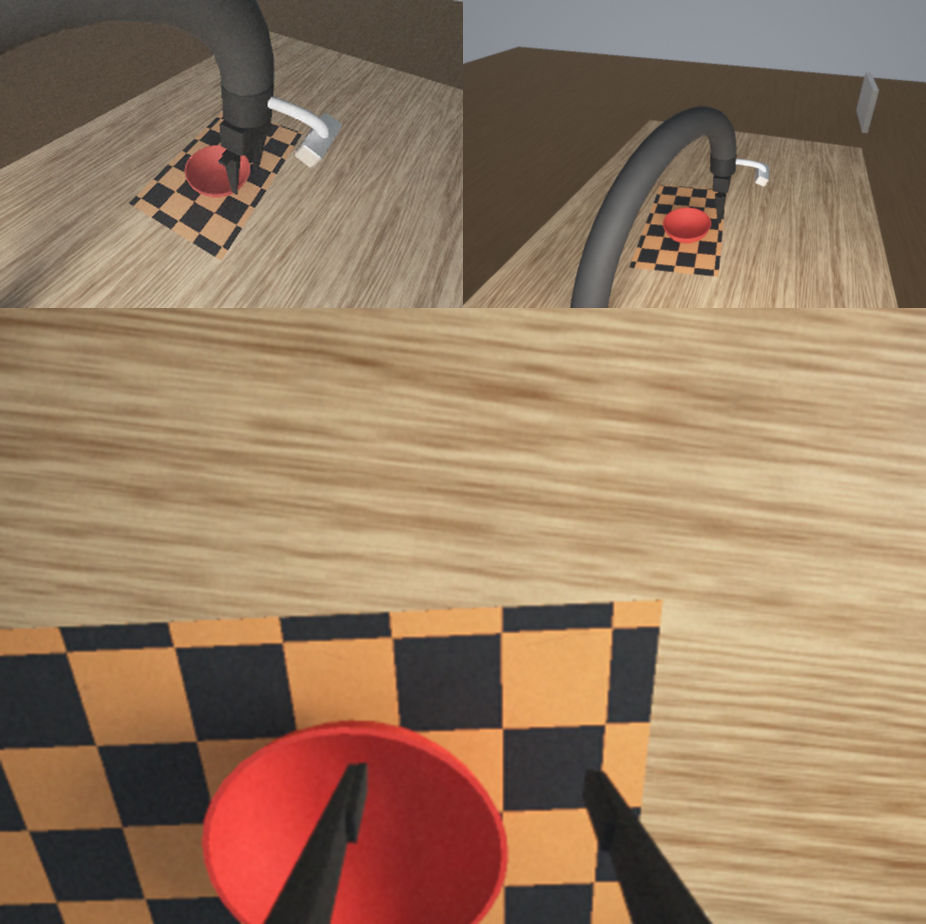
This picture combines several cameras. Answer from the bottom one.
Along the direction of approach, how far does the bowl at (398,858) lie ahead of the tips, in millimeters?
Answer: 114 mm or so.
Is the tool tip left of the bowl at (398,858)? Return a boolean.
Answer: false
